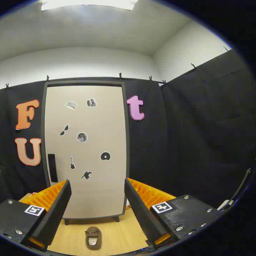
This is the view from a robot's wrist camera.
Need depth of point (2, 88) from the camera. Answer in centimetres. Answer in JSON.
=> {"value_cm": 70.0}
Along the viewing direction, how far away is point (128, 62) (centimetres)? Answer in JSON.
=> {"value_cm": 137.0}
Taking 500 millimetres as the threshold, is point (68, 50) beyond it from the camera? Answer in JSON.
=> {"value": true}
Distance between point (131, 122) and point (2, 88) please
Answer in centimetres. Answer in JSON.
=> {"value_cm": 166.4}
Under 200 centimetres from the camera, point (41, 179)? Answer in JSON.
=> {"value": true}
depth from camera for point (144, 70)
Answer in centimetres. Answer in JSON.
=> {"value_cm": 142.7}
